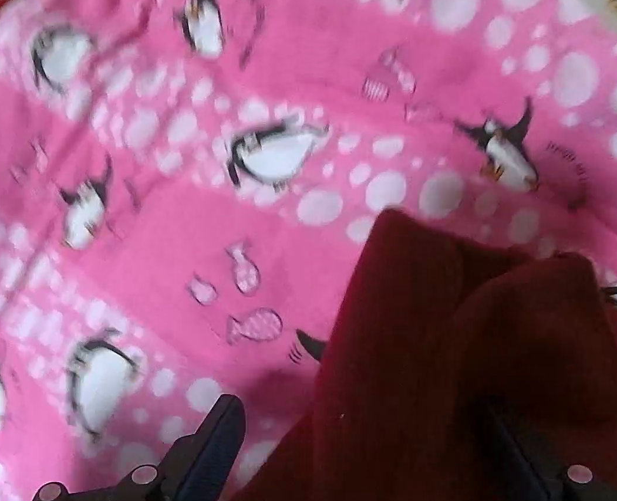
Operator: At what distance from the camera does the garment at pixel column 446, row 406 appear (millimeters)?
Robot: About 91 mm
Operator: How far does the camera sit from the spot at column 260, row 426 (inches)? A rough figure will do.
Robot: About 5 in
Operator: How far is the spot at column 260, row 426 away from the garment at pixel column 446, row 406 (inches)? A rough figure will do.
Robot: About 3 in
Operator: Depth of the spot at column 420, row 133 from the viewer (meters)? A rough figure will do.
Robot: About 0.16 m
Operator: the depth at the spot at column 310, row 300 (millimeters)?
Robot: About 143 mm
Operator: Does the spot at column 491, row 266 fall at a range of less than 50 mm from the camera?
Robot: No
